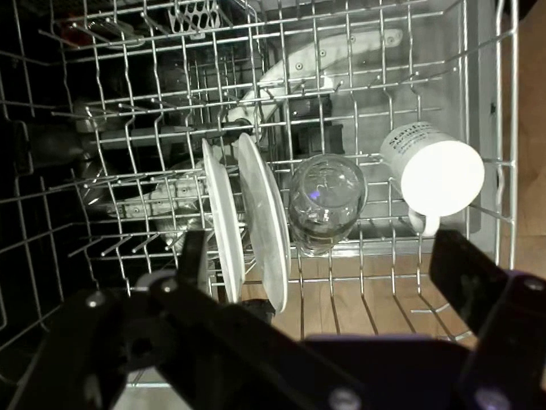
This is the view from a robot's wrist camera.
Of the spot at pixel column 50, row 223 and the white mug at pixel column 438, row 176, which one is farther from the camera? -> the spot at pixel column 50, row 223
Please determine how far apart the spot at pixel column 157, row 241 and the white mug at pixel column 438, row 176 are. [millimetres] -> 376 millimetres
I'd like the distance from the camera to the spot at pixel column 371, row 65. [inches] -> 21.4 inches
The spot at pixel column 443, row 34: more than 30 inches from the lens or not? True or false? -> false
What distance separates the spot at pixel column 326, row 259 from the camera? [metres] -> 0.583 metres
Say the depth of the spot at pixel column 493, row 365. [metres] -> 0.080 metres
